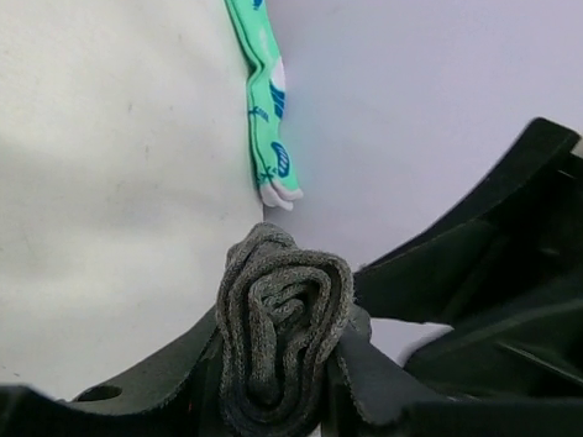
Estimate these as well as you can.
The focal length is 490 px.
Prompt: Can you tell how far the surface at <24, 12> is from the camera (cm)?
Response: 28.6 centimetres

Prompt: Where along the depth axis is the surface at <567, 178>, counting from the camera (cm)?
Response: 20.2 centimetres

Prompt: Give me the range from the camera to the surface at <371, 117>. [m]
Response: 0.661 metres

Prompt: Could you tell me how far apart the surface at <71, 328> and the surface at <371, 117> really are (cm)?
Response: 48.2 centimetres

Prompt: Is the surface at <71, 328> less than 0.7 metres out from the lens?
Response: Yes

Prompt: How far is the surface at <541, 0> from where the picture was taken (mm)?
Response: 607 millimetres

